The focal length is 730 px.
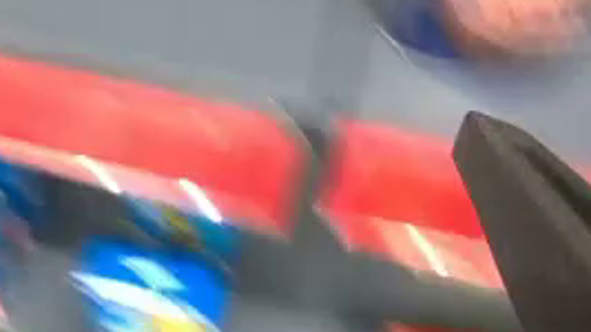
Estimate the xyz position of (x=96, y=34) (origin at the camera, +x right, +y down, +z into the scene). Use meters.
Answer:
(-0.076, -0.050, 0.267)

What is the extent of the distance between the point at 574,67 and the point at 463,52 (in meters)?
0.042

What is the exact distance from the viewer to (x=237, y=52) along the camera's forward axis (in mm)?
270

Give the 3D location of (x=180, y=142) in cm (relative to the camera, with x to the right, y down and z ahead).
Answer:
(-4.3, -0.9, 26.9)

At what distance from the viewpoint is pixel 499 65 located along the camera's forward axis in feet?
0.893

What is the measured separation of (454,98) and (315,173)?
0.054 meters

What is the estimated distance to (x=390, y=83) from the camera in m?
0.269

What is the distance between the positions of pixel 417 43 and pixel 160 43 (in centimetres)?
9.2

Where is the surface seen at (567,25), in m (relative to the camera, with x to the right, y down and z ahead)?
(0.087, -0.047, 0.262)

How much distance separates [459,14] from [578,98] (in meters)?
0.054

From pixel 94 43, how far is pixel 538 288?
7.85 inches

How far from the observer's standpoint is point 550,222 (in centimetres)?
10.8

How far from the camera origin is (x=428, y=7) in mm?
258

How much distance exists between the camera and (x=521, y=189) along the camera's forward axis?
0.115 m

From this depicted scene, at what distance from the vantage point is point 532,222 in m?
0.113

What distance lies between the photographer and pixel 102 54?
0.864ft

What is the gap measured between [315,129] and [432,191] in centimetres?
4.6

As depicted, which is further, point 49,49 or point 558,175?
point 49,49

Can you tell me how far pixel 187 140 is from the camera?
0.878 ft

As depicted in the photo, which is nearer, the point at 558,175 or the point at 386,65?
the point at 558,175
